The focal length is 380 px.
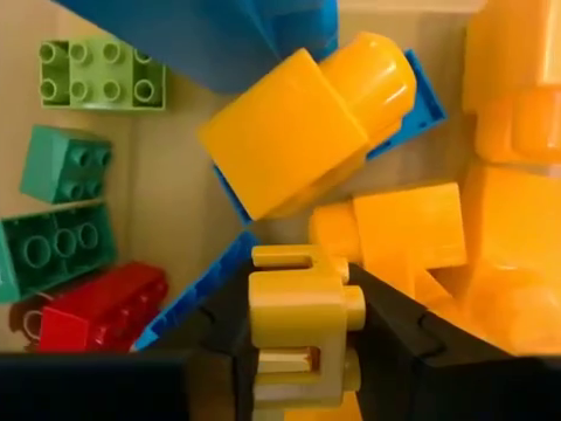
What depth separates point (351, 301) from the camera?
0.265 ft

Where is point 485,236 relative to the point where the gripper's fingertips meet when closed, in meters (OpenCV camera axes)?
(0.066, -0.010, 0.027)

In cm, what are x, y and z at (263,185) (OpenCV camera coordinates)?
(-0.5, -0.7, 10.5)

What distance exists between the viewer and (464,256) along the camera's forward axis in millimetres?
138

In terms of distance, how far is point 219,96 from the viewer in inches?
7.16

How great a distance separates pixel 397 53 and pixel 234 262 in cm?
8.9

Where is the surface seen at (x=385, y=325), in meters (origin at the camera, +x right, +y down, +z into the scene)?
(0.019, 0.021, 0.071)

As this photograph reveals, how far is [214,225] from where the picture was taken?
190 mm

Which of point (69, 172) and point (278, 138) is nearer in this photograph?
point (278, 138)

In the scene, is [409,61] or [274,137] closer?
[274,137]

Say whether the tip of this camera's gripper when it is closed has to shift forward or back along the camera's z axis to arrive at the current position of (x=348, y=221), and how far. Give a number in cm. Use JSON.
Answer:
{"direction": "forward", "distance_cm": 3.8}

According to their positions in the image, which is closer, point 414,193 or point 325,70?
point 325,70

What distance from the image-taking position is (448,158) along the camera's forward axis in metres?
0.17

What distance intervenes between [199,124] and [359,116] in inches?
4.02

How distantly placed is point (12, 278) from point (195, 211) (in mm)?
82

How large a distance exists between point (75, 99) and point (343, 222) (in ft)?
0.42

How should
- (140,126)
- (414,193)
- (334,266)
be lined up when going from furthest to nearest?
(140,126) → (414,193) → (334,266)

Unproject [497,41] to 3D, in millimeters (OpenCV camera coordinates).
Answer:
(70, -54, 125)

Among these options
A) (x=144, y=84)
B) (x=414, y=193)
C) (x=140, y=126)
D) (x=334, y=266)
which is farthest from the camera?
(x=140, y=126)

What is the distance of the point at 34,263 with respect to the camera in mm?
148

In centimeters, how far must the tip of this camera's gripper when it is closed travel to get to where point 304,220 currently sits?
7.3

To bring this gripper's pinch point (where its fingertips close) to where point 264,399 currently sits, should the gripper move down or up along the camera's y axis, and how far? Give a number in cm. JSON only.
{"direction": "down", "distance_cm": 2.1}

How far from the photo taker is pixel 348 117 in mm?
100

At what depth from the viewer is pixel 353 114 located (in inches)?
4.08

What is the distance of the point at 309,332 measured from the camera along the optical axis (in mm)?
77

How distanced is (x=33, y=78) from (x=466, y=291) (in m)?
0.22

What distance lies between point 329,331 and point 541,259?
0.315ft
